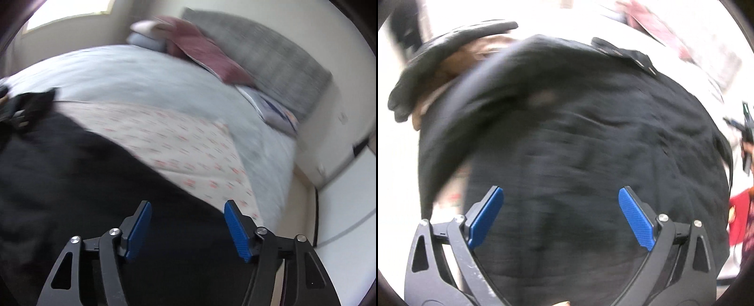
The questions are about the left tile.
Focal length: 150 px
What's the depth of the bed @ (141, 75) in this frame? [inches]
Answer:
Maybe 21 in.
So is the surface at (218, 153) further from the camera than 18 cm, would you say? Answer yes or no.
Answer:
Yes
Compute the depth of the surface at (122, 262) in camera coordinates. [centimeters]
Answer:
I'd estimate 6 cm.
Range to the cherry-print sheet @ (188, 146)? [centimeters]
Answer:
33 cm from the camera.
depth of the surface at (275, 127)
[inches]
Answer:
It's about 24 in away.
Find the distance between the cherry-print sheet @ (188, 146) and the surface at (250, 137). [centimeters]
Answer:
About 25 cm apart.
